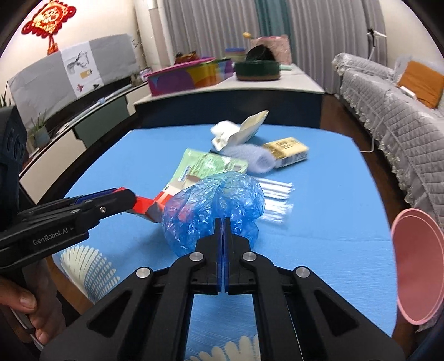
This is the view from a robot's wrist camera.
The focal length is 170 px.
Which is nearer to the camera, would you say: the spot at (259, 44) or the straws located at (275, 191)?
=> the straws located at (275, 191)
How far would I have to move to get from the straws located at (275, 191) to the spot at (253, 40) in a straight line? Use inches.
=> approx. 35.2 inches
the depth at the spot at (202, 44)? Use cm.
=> approx. 169.0 centimetres
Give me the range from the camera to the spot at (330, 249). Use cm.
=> approx. 16.4 centimetres
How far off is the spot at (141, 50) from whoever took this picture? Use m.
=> approx. 1.465 metres
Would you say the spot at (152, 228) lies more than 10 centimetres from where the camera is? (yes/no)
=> yes
